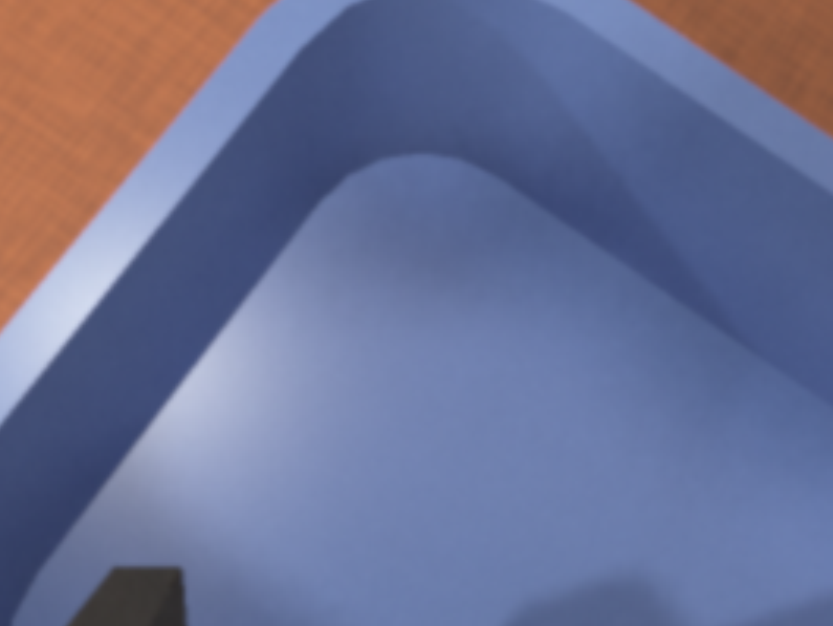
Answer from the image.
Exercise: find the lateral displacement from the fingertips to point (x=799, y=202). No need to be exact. 4 cm right, approximately.
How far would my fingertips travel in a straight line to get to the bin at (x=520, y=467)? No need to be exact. Something like 10 cm.
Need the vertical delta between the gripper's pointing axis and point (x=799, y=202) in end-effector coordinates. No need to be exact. Should be 3 cm up.
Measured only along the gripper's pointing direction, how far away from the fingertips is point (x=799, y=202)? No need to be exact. Roughly 5 cm.
